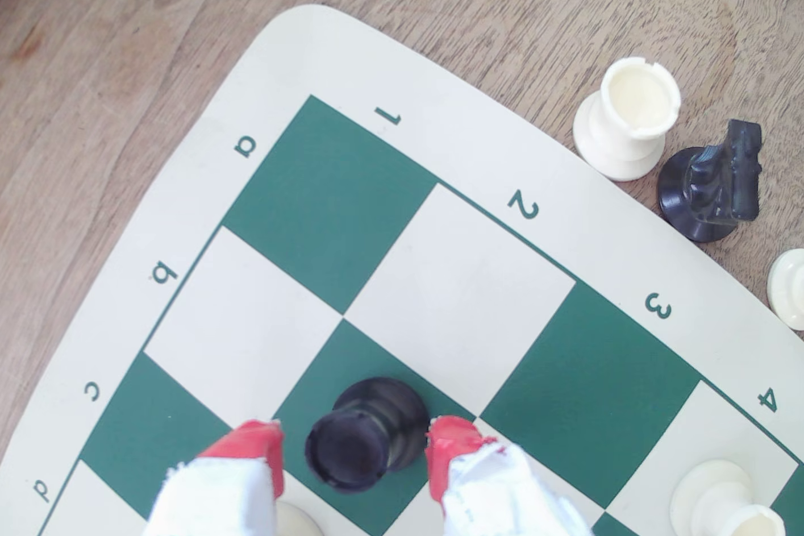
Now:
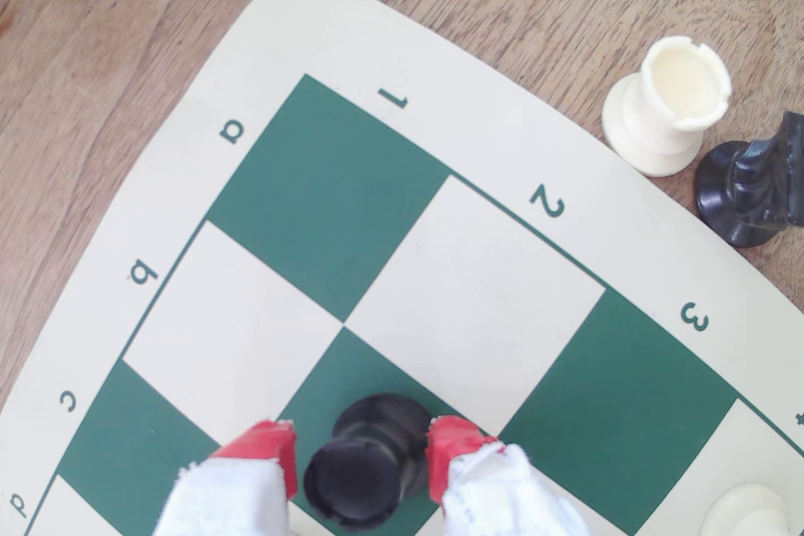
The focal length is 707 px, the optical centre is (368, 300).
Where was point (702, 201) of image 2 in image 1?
[664, 202]
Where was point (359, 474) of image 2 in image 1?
[356, 439]
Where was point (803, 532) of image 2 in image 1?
[770, 506]
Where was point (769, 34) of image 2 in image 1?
[731, 48]
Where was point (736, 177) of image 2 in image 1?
[692, 179]
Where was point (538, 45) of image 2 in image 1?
[517, 66]
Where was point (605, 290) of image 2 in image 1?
[576, 282]
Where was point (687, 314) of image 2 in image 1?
[651, 303]
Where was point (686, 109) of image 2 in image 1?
[640, 121]
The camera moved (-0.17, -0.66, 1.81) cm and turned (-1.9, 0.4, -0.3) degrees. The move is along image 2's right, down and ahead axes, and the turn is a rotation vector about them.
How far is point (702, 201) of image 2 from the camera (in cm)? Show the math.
Same point in image 1: (664, 202)
Lens distortion: too large to triangulate
Depth by eye ≈ 12.5 cm
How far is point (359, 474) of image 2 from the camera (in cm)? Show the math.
Same point in image 1: (356, 439)
Lens distortion: small
Corrected for the turn = (356, 439) rotated by (1.9, -0.4, 0.3) degrees = (350, 415)
Disparity in y = 415 − 474 = -59 px
Pixels from centre = 415 − 300 = 115 px
Depth = (focal length × move down − pixels from centre × move ahead) / disparity = (707 × (-0.66) − 115 × 1.81) / (-59) = (-466.62 − 208.15) / (-59) = -674.77 / (-59) = 11.4 cm
